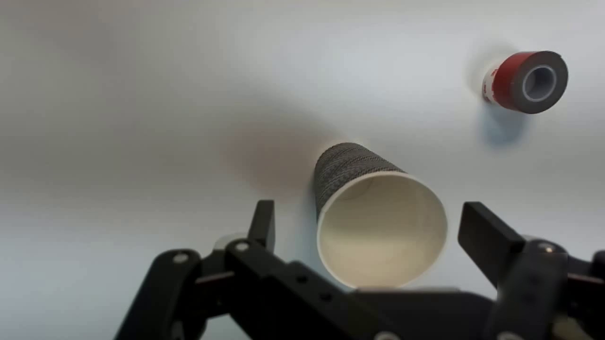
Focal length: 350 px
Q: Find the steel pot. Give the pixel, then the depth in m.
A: I don't see any steel pot in this image.
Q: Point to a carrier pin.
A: This photo doesn't show any carrier pin.
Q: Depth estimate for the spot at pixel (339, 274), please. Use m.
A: That's 0.237 meters.
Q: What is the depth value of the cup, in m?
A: Roughly 0.239 meters from the viewpoint.
